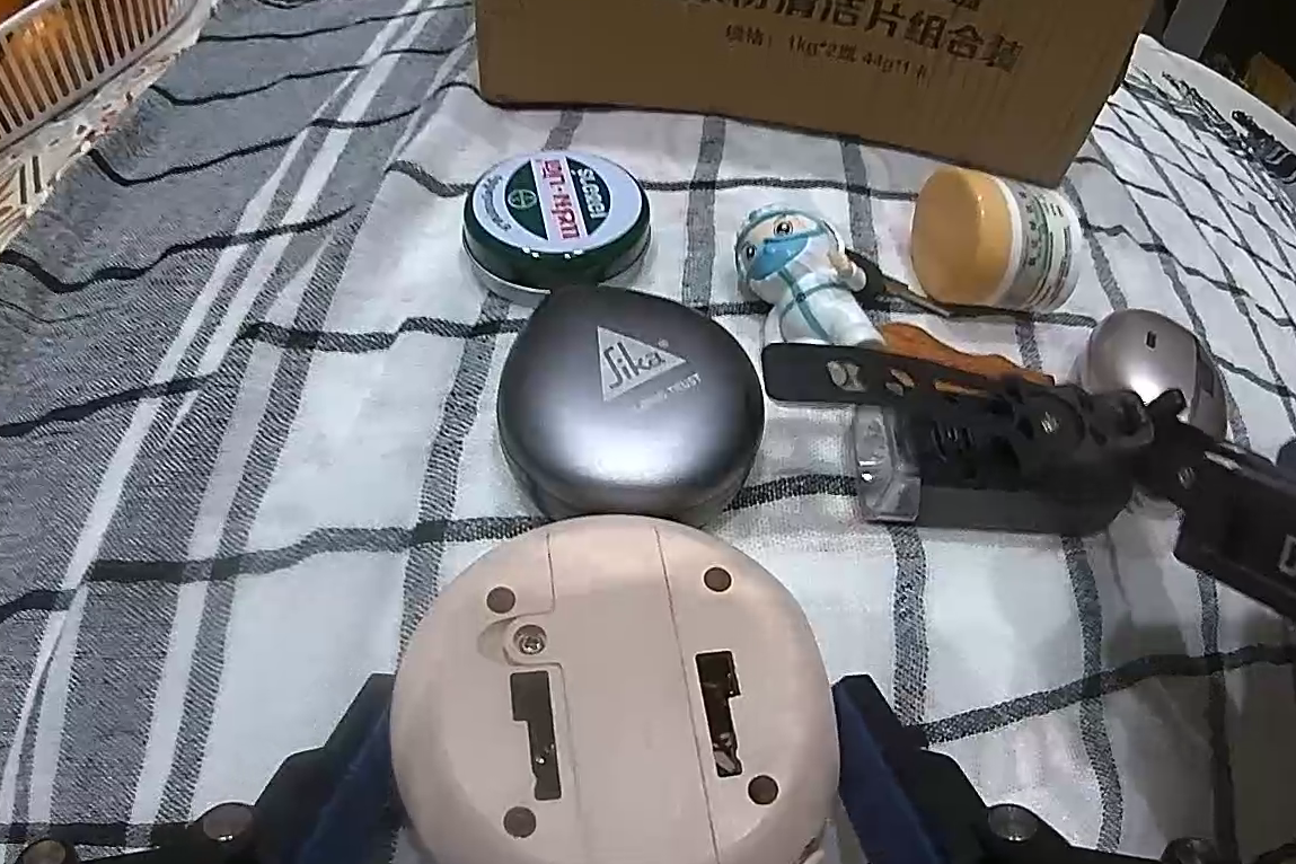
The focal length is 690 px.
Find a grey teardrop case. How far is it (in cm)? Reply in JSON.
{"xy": [633, 406], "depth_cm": 12.6}
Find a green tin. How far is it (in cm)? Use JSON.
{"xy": [560, 220], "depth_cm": 16.1}
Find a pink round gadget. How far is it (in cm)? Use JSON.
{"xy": [610, 733], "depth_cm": 9.1}
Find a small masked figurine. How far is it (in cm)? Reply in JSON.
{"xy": [802, 276], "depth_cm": 15.4}
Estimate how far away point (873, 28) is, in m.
0.173
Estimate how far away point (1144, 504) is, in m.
0.152
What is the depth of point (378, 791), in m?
0.093
